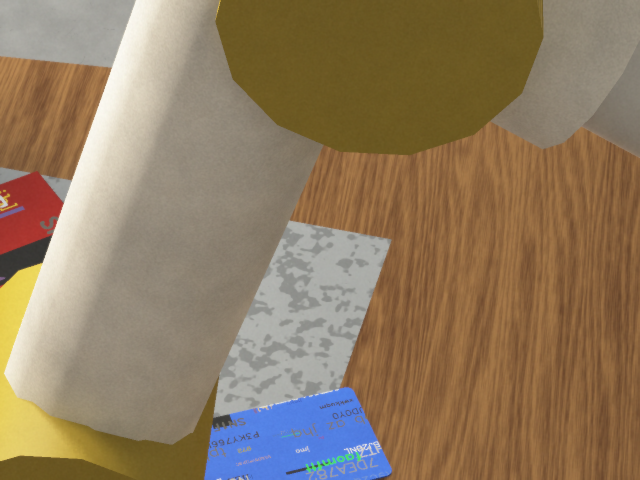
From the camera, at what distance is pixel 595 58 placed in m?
0.590

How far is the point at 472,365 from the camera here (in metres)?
0.957

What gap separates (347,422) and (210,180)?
331 mm

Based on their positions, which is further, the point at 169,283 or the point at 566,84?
the point at 169,283

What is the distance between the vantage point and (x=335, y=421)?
0.928 meters

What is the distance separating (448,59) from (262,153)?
64mm

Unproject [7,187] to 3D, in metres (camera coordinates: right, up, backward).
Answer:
(-0.144, 0.024, -0.996)

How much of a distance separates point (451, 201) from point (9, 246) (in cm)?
21.6

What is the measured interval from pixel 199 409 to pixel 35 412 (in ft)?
0.176

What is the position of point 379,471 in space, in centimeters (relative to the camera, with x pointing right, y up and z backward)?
(2.5, -9.7, -90.7)

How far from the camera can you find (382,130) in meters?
0.594

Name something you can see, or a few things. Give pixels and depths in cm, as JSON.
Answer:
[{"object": "card", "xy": [297, 442], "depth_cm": 91.9}]

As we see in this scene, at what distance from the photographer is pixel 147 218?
62.7cm

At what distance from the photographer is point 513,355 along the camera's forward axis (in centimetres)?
96.2

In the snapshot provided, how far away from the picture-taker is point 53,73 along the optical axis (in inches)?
43.67

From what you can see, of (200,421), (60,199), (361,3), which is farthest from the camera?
(60,199)

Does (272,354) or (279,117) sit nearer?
(279,117)

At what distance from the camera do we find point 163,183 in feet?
2.026
